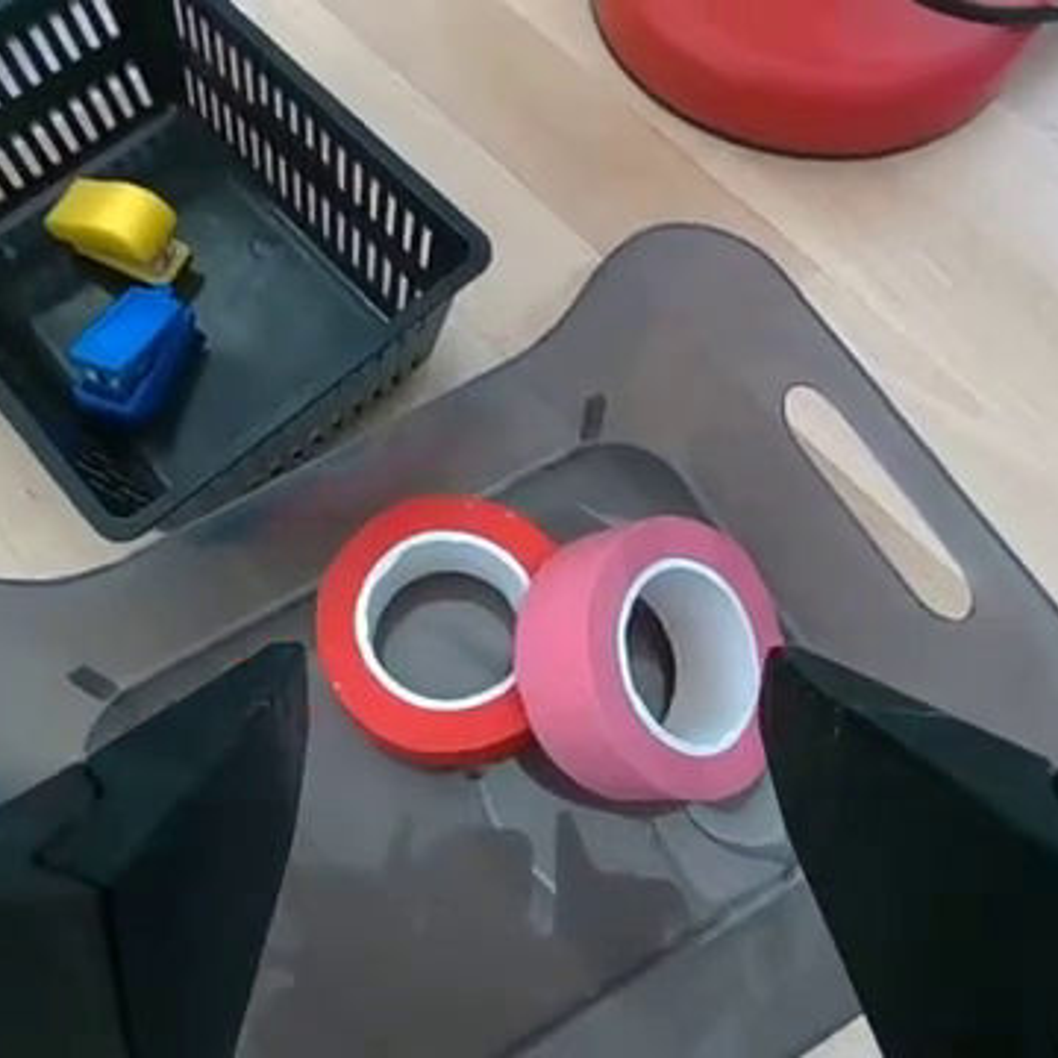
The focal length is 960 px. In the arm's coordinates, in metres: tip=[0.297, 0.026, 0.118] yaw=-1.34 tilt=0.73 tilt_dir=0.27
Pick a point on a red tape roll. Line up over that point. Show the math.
Red tape roll: at (442, 533)
Where the gripper would land: (518, 797)
Offset right in the picture ≈ -0.018 m
Offset up in the picture ≈ 0.058 m
Picture right, in the arm's axes = (cos(yaw), sin(yaw)) = (cos(-1.34), sin(-1.34)) = (0.229, -0.973)
Picture up, in the arm's axes = (-sin(yaw), cos(yaw)) = (0.973, 0.229)
Move = offset right × picture right + offset up × picture up = -0.018 × (0.229, -0.973) + 0.058 × (0.973, 0.229) = (0.052, 0.031) m
New position = tip + move = (0.297, 0.026) + (0.052, 0.031) = (0.349, 0.057) m
Distance to move = √(0.052² + 0.031²) = 0.061 m
Lined up already (within 0.02 m)? 0.061 ≥ 0.02, so no
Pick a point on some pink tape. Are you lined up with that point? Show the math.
Pink tape: at (665, 562)
Where the gripper would land: (518, 797)
Offset right in the picture ≈ 0.032 m
Offset up in the picture ≈ 0.046 m
Picture right, in the arm's axes = (cos(yaw), sin(yaw)) = (cos(-1.34), sin(-1.34)) = (0.229, -0.973)
Picture up, in the arm's axes = (-sin(yaw), cos(yaw)) = (0.973, 0.229)
Move = offset right × picture right + offset up × picture up = 0.032 × (0.229, -0.973) + 0.046 × (0.973, 0.229) = (0.052, -0.021) m
New position = tip + move = (0.297, 0.026) + (0.052, -0.021) = (0.349, 0.005) m
Distance to move = √(0.052² + (-0.021)²) = 0.056 m
Lined up (within 0.02 m)? 0.056 ≥ 0.02, so no
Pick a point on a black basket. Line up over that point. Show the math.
Black basket: at (136, 89)
Where the gripper would land: (518, 797)
Offset right in the picture ≈ -0.116 m
Offset up in the picture ≈ 0.212 m
Picture right, in the arm's axes = (cos(yaw), sin(yaw)) = (cos(-1.34), sin(-1.34)) = (0.229, -0.973)
Picture up, in the arm's axes = (-sin(yaw), cos(yaw)) = (0.973, 0.229)
Move = offset right × picture right + offset up × picture up = -0.116 × (0.229, -0.973) + 0.212 × (0.973, 0.229) = (0.180, 0.161) m
New position = tip + move = (0.297, 0.026) + (0.180, 0.161) = (0.477, 0.187) m
Distance to move = √(0.180² + 0.161²) = 0.241 m
Lined up already (within 0.02 m)? 0.241 ≥ 0.02, so no
